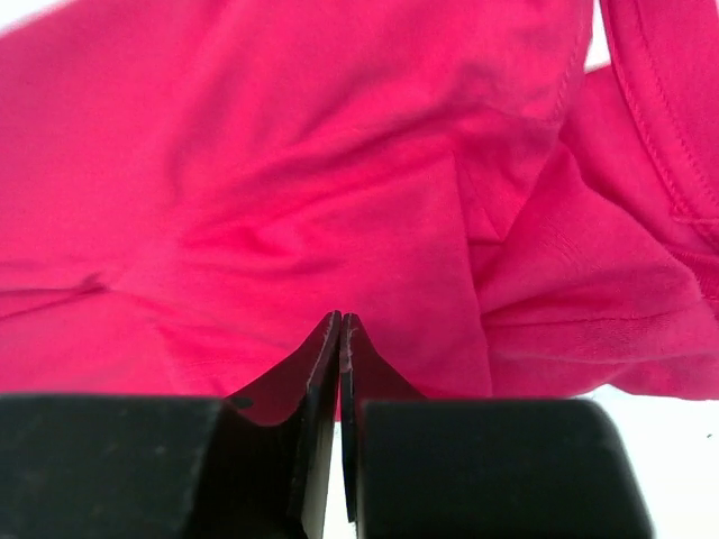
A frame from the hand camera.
How far from the camera would you say the shirt @ (x=336, y=168) is? Use cm.
Answer: 17 cm
If I'm looking through this camera, how far away is the surface at (x=256, y=213)? Use cm.
Answer: 19 cm
What distance separates the surface at (x=674, y=97) from the camera? Use cm.
Answer: 14 cm
